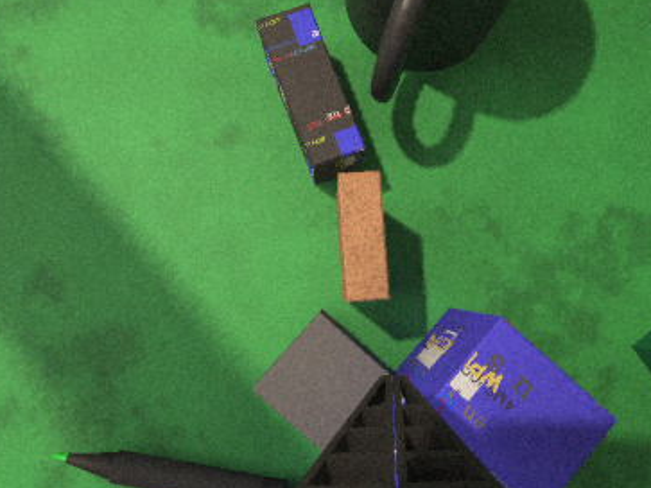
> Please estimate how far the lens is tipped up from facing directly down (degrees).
5 degrees
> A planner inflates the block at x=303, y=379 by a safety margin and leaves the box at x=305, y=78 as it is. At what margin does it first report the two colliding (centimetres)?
6.0 centimetres
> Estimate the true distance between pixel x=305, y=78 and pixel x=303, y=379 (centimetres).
12.3 centimetres
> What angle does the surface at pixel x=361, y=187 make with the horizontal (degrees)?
0 degrees
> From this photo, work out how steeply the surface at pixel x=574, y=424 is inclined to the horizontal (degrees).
0 degrees
